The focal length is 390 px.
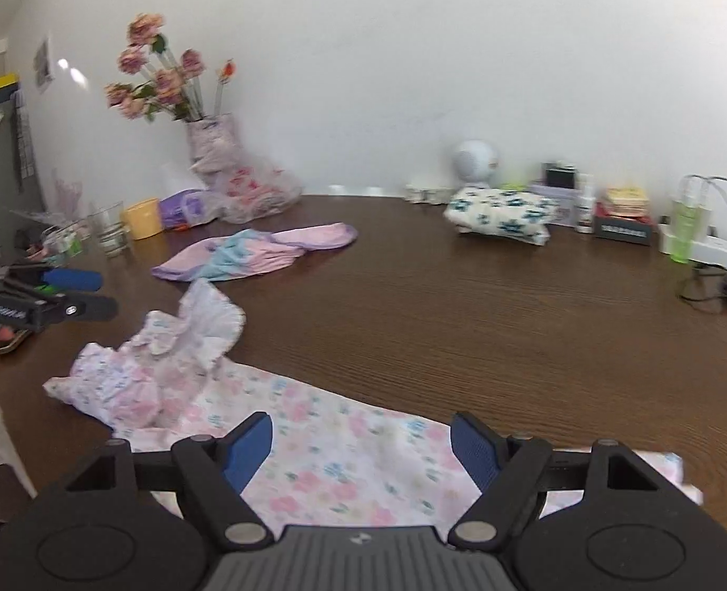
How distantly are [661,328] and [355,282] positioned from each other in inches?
14.34

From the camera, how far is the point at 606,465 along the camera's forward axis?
0.070 metres

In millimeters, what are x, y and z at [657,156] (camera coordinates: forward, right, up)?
(514, 512, 254)

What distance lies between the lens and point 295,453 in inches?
9.87

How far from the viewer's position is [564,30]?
0.500m

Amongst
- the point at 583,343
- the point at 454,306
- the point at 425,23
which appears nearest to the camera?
the point at 583,343

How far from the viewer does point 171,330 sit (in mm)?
413

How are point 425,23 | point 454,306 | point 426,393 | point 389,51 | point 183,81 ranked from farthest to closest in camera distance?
point 183,81
point 389,51
point 425,23
point 454,306
point 426,393

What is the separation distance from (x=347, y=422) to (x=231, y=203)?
669 mm

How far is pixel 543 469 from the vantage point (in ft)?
0.244

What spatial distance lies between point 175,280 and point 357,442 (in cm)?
45.2

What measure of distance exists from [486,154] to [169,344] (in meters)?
0.583

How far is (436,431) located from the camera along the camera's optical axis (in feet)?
0.753

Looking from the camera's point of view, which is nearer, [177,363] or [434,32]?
[177,363]

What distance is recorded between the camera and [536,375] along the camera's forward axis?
0.983ft

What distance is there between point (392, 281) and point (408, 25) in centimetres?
54.6

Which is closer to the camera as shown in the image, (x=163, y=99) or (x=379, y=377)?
(x=379, y=377)

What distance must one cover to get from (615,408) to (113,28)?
189.3cm

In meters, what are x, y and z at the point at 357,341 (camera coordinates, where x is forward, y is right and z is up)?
(0.372, -0.006, -0.044)

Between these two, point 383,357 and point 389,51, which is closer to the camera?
point 383,357

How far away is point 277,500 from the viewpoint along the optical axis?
0.721ft

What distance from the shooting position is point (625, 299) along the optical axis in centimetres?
38.5

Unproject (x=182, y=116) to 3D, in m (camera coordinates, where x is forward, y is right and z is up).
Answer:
(0.881, -0.471, 0.479)
